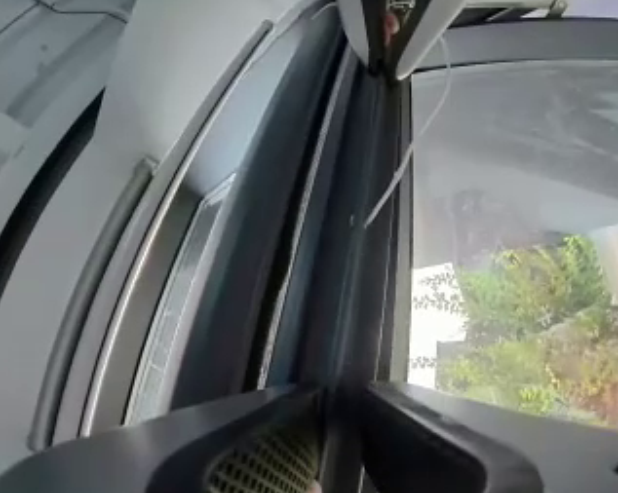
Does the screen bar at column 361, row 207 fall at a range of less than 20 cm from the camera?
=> yes
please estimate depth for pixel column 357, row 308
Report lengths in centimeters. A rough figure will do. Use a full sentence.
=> Judging by eye, pixel column 357, row 308 is 13 cm from the camera.
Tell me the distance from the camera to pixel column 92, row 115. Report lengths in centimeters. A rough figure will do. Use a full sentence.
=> From the lens, pixel column 92, row 115 is about 82 cm away.
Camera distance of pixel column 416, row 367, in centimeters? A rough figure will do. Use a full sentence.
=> In this image, the depth of pixel column 416, row 367 is roughly 18 cm.
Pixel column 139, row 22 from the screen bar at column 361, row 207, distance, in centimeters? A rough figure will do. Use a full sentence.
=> Taking depth into account, pixel column 139, row 22 and the screen bar at column 361, row 207 are 57 cm apart.
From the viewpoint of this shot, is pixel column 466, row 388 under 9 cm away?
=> no
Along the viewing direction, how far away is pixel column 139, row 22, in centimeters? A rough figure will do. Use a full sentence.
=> From where the picture was taken, pixel column 139, row 22 is about 41 cm away.
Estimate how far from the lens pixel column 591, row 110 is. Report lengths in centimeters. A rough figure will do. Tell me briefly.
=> The depth of pixel column 591, row 110 is 21 cm.
